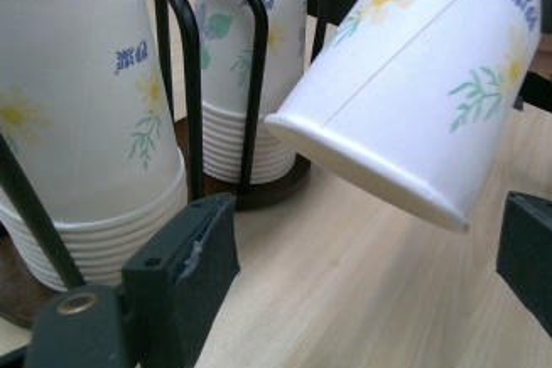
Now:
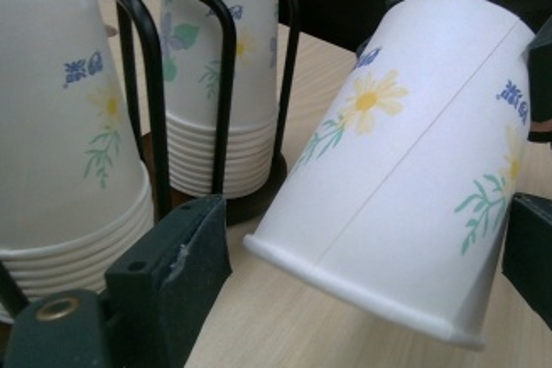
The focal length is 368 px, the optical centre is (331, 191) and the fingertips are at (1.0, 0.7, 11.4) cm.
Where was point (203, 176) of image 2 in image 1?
[233, 161]
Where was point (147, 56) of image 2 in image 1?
[187, 44]
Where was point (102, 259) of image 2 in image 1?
[143, 235]
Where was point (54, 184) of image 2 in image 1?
[104, 164]
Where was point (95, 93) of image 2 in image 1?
[141, 80]
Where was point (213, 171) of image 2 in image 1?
[242, 157]
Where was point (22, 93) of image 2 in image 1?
[80, 79]
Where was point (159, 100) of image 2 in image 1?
[196, 86]
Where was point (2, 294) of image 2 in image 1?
[58, 264]
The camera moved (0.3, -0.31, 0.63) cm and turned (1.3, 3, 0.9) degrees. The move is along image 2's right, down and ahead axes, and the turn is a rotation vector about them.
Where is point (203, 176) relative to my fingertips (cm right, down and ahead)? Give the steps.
Match in image 1: (233, 161)
Lens distortion: small
Without the rotation = (233, 161) rotated by (-1.3, -3, -0.9) degrees = (212, 171)
Shift in x = 212 - 203 = 9 px, too small to triangulate
Estimated depth ≈ 21.2 cm
Right of the camera = (x - centre x) × depth / focal length = (203 - 331) × 21.2 / 368 = -7.4 cm
Down from the camera = (y - centre y) × depth / focal length = (176 - 191) × 21.2 / 368 = -0.9 cm
Offset = (right, down, depth) - fingertips = (-7.4, -0.9, 21.2) - (1.0, 0.7, 11.4) = (-8.4, -1.6, 9.8) cm
Would closing now pinch that exact spot? no
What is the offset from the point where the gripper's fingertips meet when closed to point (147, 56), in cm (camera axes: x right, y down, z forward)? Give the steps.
Match in image 1: (187, 44)
Lens distortion: small
Without the rotation = (187, 44) rotated by (-1.3, -3, -0.9) degrees = (163, 53)
Shift in x = 163 - 147 = 16 px
Pixels from centre = 163 - 331 = -168 px
Depth = (focal length × move right - pixels from centre × move ahead) / shift = (368 × 0.3 - (-168) × 0.63) / 16 = (110.4 - (-105.84)) / 16 = 216.24 / 16 = 13.5 cm
Right of the camera = (x - centre x) × depth / focal length = (147 - 331) × 13.5 / 368 = -6.8 cm
Down from the camera = (y - centre y) × depth / focal length = (56 - 191) × 13.5 / 368 = -5.0 cm
Offset = (right, down, depth) - fingertips = (-6.8, -5.0, 13.5) - (1.0, 0.7, 11.4) = (-7.8, -5.7, 2.1) cm
Would closing now pinch that exact spot? no
